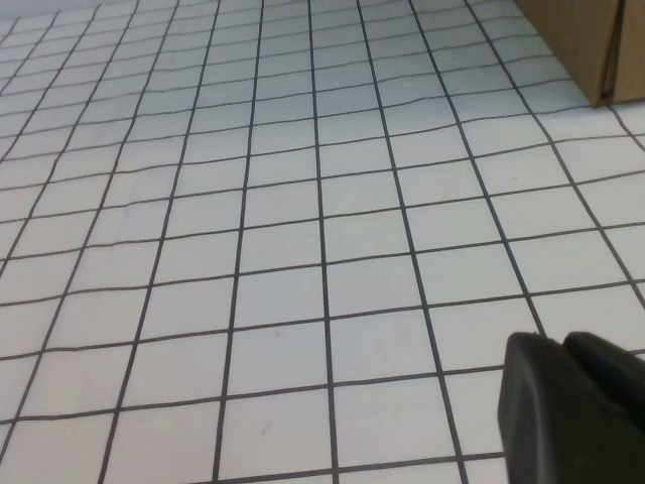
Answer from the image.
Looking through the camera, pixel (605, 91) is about 39.6 cm away.
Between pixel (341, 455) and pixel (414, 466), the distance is 2.9 cm.
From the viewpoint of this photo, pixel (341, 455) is 24.8 cm away.
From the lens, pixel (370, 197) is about 37.0 cm away.
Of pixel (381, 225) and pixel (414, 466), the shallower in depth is pixel (414, 466).
